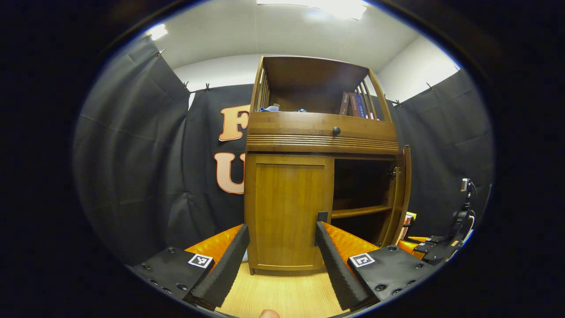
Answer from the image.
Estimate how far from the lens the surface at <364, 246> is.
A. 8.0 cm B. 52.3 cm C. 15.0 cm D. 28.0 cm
A. 8.0 cm
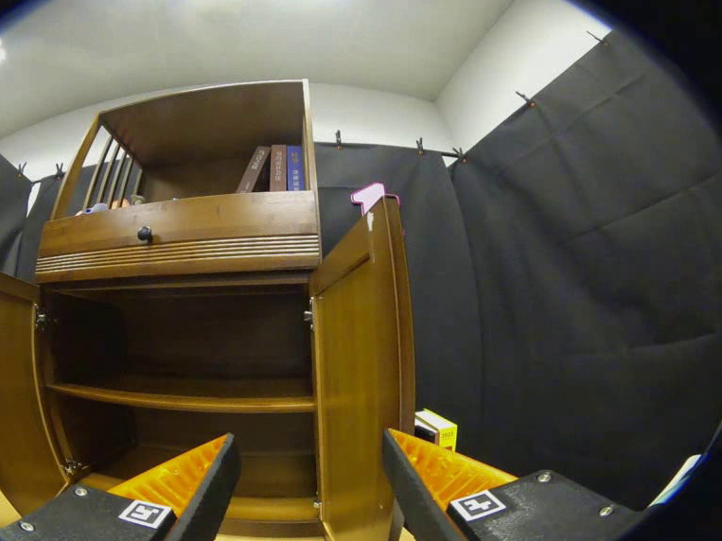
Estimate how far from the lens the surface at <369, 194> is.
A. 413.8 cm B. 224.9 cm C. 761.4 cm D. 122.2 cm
D. 122.2 cm
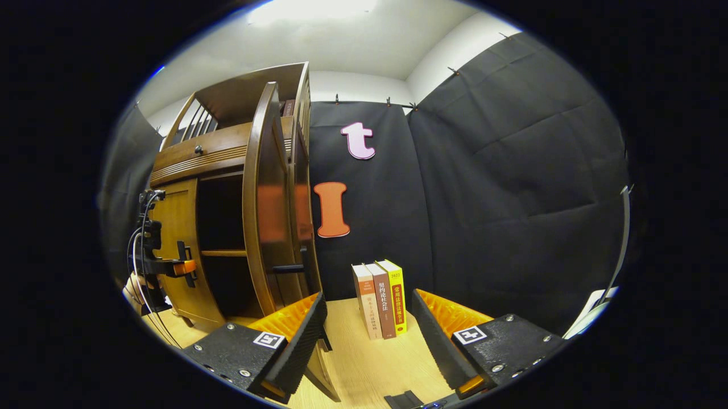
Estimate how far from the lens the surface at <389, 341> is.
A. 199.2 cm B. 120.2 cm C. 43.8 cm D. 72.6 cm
C. 43.8 cm
